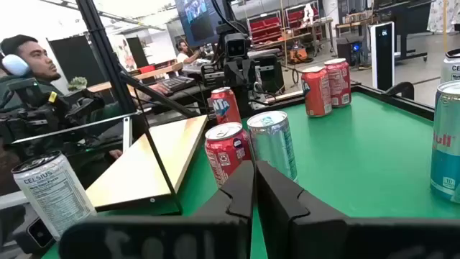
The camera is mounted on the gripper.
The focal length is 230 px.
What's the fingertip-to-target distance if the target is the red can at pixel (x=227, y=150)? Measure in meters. around 0.196 m
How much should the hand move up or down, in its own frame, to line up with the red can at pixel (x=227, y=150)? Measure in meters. down: 0.075 m
